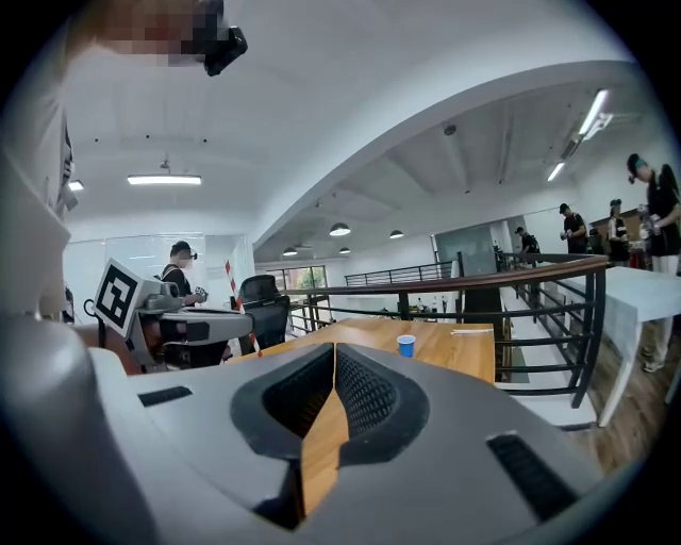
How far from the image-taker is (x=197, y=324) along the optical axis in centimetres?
13.0

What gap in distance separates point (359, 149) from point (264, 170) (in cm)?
290.0

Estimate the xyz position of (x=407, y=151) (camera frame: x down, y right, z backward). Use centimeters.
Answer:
(-273.5, 156.2, -310.4)

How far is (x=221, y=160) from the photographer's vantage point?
247.9cm

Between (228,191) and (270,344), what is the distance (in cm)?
382.8

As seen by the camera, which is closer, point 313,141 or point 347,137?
point 347,137

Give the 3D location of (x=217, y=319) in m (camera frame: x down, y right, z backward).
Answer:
(0.056, -0.134, -0.146)

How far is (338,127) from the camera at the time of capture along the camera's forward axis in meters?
1.432

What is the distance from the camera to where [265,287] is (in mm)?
1187

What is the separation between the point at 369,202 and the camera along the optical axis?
18.403 ft

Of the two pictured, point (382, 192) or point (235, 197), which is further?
point (382, 192)

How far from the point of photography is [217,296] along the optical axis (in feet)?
10.505

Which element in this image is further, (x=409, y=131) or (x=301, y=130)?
(x=301, y=130)

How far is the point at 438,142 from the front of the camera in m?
2.709

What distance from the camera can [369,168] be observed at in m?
3.689

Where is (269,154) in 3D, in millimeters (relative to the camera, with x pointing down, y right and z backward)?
(-2348, -1445, -2749)

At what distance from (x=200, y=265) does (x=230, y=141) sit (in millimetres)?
2574

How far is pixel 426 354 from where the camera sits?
1.896 ft

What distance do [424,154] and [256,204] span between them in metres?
4.314

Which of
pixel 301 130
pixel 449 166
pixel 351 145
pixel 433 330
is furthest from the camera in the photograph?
pixel 449 166

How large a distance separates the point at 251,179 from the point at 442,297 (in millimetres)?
7600

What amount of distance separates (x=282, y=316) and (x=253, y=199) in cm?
359.4

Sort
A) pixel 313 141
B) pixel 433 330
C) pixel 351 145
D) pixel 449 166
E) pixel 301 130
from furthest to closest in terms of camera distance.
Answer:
pixel 449 166 > pixel 301 130 > pixel 313 141 > pixel 351 145 > pixel 433 330
